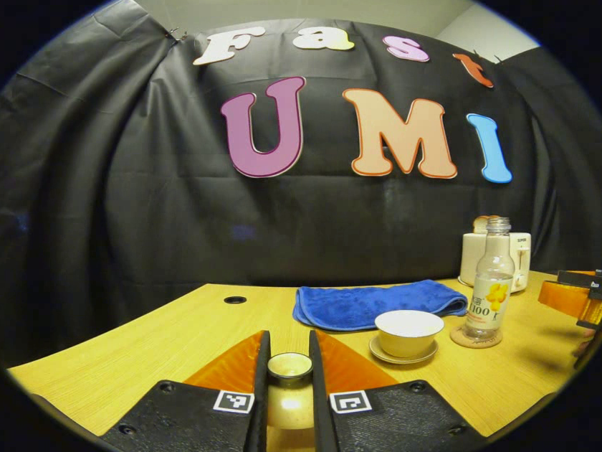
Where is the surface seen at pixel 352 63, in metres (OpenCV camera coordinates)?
(0.186, -0.634, 0.585)

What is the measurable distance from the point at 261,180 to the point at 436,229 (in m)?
0.521

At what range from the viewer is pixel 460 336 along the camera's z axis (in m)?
0.238

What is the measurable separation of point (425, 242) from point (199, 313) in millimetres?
600

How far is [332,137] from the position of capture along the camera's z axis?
1.914 ft

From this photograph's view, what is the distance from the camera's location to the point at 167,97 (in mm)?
554

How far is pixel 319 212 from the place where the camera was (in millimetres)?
603

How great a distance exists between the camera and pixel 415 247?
0.587m

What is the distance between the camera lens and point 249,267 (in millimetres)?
629

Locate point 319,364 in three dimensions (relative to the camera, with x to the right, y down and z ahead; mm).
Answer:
(10, 81, 98)

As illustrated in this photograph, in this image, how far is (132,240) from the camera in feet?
1.600

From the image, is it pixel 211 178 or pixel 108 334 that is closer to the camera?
pixel 108 334

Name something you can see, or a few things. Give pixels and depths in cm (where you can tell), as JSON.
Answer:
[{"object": "clear water bottle", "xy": [491, 285]}, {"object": "uncovered white teacup", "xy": [408, 331], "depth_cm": 21.9}, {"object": "folded blue cloth", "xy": [378, 304], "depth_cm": 37.1}, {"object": "teacup lid", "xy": [289, 367], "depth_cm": 9.8}, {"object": "round coaster", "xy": [476, 339]}]

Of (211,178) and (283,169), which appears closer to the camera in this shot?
(283,169)

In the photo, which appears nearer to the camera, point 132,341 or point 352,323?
point 132,341

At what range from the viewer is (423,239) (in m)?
0.582

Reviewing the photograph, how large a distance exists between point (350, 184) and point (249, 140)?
12.22 inches

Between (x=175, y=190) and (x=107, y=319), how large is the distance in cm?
48.1
